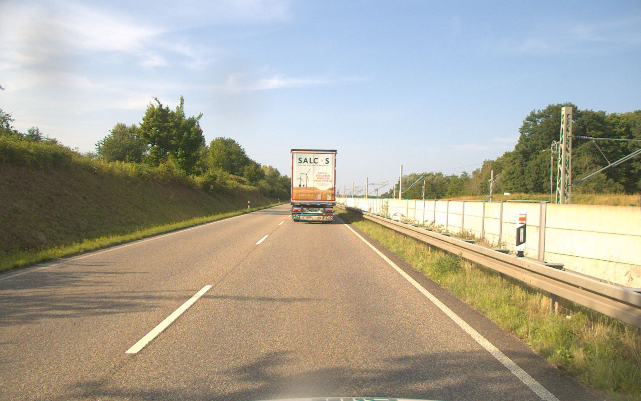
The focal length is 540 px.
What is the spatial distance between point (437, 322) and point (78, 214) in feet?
61.2

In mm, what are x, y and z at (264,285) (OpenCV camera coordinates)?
(-1044, 1443, 9268)

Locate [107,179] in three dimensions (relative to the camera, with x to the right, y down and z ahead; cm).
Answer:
(-1226, -96, 3029)

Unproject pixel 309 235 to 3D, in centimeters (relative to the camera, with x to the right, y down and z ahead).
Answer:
(-62, 141, 2087)

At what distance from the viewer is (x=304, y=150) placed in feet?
97.9

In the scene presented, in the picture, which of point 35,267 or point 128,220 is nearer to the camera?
point 35,267

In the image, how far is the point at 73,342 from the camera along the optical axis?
552 cm

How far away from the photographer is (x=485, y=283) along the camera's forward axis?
8.93 m

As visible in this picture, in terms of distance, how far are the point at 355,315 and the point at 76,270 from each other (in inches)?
252

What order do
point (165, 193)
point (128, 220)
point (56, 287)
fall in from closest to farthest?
point (56, 287), point (128, 220), point (165, 193)

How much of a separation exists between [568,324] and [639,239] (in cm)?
1574

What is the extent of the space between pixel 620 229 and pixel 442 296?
586 inches

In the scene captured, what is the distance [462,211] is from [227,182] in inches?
1263

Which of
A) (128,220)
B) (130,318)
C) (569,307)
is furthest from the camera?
(128,220)

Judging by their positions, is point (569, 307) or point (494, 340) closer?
point (494, 340)

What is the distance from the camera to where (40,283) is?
9146 millimetres

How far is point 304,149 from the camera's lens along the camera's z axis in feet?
97.7

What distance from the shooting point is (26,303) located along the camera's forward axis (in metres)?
7.43

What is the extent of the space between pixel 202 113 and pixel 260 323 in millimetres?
46829

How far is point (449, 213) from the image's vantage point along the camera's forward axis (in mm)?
46826

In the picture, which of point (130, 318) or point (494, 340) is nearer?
point (494, 340)

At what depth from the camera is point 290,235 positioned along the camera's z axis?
831 inches

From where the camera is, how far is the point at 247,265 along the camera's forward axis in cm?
1182
